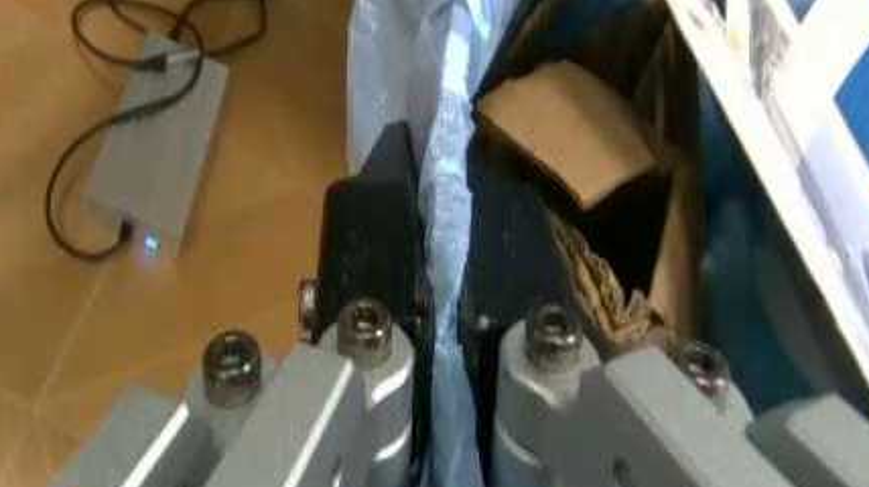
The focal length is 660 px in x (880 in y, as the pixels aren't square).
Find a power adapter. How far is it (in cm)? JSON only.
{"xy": [159, 149], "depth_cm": 93.7}
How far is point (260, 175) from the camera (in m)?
1.032
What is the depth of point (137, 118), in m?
0.946
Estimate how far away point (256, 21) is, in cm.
117.3
